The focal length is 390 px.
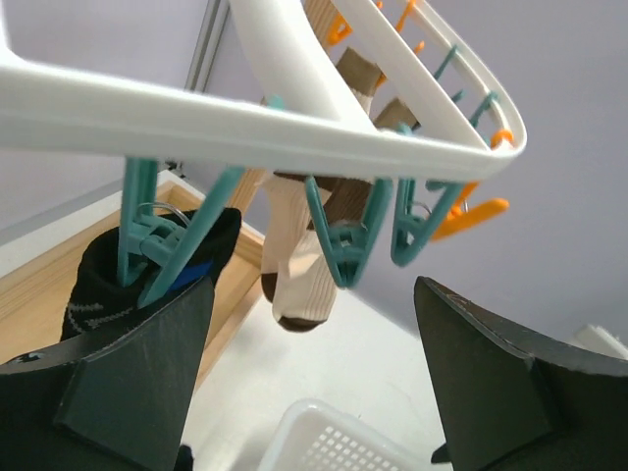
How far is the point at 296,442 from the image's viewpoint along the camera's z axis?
41.9cm

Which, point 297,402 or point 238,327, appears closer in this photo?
point 297,402

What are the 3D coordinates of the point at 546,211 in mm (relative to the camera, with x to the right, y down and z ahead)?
(369, -48, 612)

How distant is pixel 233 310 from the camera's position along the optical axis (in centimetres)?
57.0

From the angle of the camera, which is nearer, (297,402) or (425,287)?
(425,287)

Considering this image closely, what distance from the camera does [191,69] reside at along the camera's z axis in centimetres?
68.8

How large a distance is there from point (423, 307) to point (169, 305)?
8.6 cm

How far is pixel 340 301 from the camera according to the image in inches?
27.88

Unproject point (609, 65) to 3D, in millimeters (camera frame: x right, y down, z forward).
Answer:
(386, -231, 500)

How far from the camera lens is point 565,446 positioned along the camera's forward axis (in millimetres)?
63

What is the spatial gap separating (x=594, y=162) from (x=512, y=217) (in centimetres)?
13.5

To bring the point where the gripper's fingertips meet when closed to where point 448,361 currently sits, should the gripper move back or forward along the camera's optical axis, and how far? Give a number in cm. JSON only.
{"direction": "back", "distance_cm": 3.7}

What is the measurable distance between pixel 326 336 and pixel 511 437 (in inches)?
22.44

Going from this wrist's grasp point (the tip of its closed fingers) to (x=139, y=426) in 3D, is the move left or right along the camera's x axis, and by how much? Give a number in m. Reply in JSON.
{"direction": "left", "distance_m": 0.040}

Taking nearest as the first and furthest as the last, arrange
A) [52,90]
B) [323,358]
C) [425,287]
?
[52,90]
[425,287]
[323,358]

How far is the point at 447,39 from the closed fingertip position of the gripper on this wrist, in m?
0.263

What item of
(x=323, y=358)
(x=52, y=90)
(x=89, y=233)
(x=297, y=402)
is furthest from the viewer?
(x=323, y=358)

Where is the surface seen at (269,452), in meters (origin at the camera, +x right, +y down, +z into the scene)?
(-0.043, 0.196, 0.354)

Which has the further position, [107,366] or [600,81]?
[600,81]

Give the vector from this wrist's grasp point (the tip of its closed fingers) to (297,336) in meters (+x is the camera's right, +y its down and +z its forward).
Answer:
(-0.027, 0.131, 0.458)

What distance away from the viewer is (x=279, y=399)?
1.688ft

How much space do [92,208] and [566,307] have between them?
0.814 metres

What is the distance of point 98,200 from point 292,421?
1.575 feet

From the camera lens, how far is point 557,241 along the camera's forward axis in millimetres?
627

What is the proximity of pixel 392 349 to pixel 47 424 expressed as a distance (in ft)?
2.177

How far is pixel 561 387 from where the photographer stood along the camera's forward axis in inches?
2.38

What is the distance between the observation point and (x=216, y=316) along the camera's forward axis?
1.813ft
